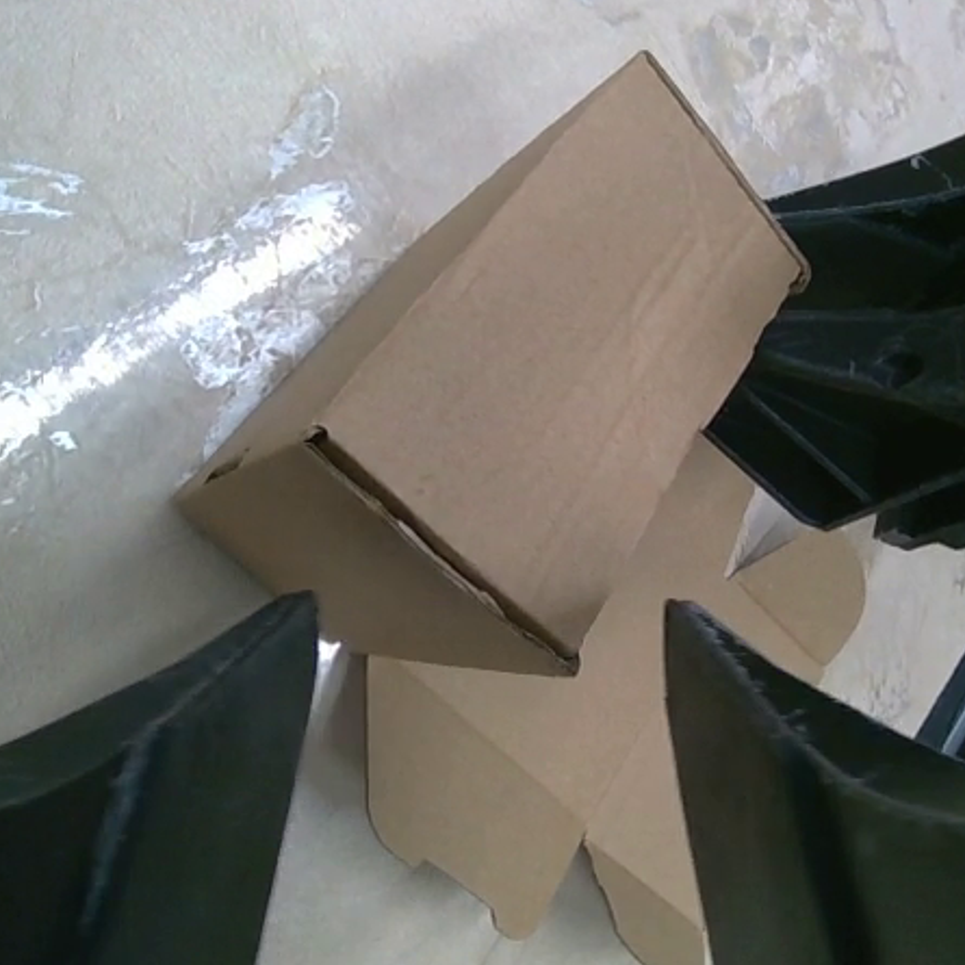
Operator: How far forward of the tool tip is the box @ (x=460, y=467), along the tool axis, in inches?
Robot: The axial distance from the jaws to the box @ (x=460, y=467) is 0.4 in.
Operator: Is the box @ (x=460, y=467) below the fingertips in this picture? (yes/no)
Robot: No.
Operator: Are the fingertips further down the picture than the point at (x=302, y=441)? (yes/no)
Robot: Yes.
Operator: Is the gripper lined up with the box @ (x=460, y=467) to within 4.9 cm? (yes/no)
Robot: Yes.
